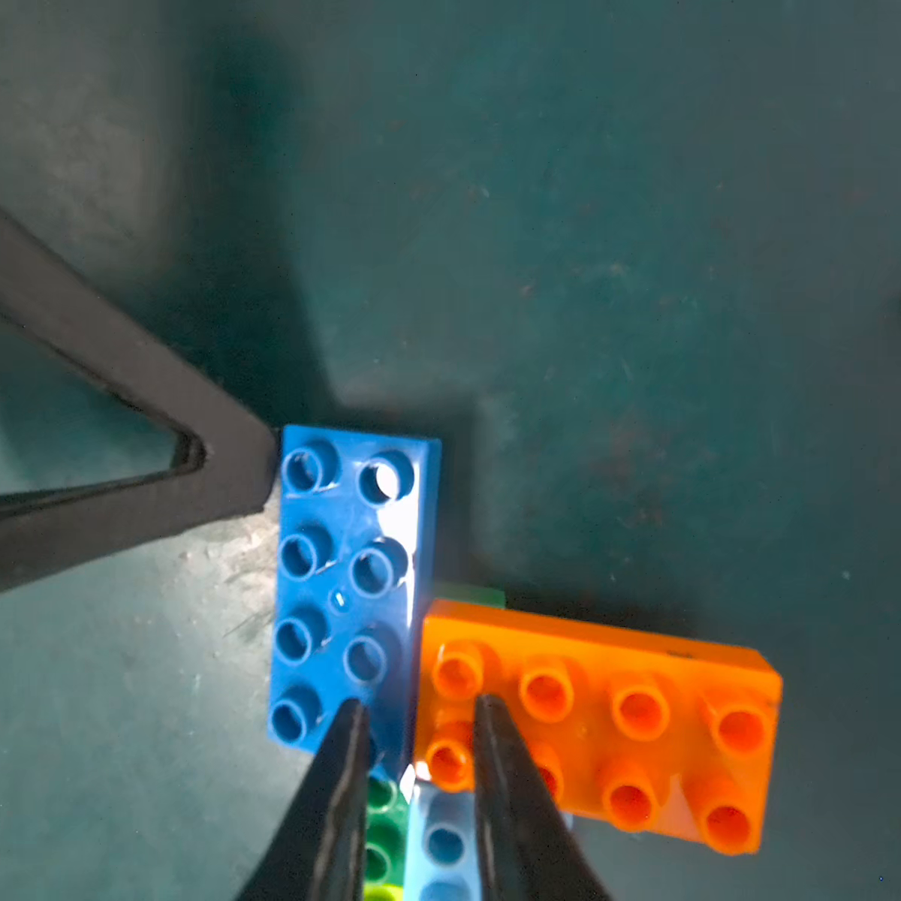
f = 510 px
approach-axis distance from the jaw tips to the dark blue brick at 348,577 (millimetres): 13
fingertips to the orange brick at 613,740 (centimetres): 4
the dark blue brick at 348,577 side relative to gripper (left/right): left
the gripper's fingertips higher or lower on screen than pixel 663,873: higher
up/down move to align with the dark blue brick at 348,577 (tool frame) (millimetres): 25 up
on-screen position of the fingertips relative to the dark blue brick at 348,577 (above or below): below
